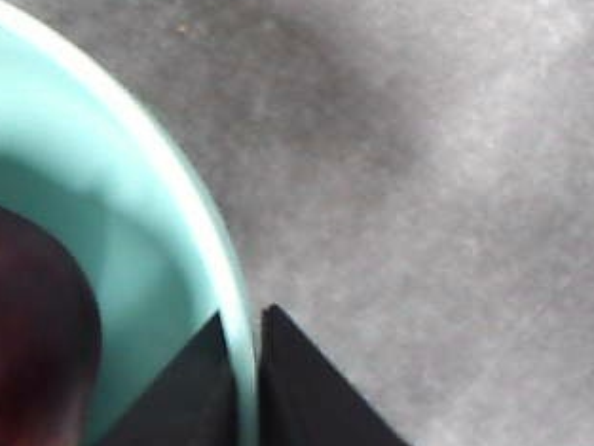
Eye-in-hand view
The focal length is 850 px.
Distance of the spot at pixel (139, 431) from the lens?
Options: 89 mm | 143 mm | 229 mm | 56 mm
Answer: 89 mm
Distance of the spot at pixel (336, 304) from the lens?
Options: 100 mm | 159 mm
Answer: 159 mm
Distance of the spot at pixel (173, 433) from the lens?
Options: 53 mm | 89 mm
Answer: 89 mm
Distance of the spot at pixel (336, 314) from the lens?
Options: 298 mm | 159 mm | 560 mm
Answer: 159 mm
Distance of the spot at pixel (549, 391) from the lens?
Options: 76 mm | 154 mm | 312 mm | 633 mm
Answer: 154 mm
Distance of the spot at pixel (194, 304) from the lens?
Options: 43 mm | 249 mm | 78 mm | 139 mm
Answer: 139 mm
